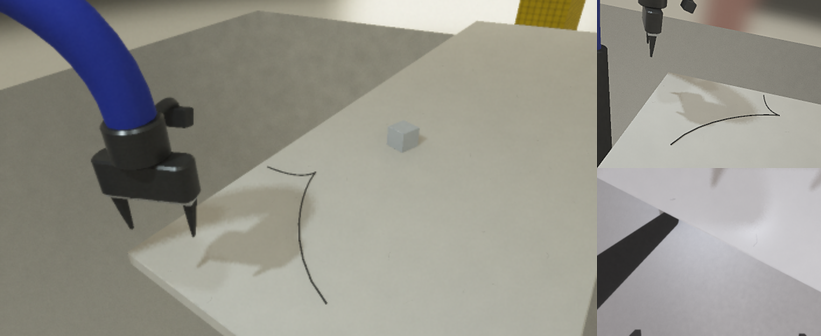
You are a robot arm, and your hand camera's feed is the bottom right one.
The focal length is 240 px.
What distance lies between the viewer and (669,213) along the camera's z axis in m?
0.241

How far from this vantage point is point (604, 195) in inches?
46.98

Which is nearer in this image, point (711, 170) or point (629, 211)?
point (711, 170)

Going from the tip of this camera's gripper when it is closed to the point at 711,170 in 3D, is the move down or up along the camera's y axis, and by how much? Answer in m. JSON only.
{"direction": "up", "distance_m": 0.118}

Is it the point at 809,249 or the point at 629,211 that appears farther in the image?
the point at 629,211

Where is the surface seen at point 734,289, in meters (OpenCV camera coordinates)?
(0.139, 0.205, 1.304)

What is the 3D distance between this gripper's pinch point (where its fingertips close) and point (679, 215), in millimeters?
145

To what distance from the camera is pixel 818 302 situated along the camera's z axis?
129.0 centimetres

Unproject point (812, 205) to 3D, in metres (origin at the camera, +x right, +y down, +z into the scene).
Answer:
(0.099, -0.044, 0.227)

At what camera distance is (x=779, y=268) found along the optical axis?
0.250 metres

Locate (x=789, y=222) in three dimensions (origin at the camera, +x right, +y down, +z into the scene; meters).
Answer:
(0.079, -0.029, 0.234)

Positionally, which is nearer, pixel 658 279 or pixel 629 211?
pixel 629 211

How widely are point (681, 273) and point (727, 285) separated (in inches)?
10.30

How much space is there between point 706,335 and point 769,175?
52.06 inches

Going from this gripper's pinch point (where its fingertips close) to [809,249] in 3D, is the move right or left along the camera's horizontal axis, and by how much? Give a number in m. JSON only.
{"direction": "right", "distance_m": 0.097}

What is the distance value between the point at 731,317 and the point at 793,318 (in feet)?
1.136

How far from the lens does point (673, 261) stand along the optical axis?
1.278 m

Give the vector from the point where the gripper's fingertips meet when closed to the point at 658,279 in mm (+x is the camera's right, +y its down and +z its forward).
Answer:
(-282, 110, 1198)

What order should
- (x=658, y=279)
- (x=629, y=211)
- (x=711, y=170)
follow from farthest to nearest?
1. (x=658, y=279)
2. (x=629, y=211)
3. (x=711, y=170)

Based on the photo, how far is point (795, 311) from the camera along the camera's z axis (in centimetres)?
131.8

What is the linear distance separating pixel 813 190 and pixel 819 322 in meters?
1.308

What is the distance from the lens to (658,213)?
120.2cm

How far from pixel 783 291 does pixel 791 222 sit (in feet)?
3.701

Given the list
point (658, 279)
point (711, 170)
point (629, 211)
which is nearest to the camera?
point (711, 170)

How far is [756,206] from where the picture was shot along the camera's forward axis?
0.758ft

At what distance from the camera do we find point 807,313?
4.321 feet

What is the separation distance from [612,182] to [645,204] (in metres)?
0.996
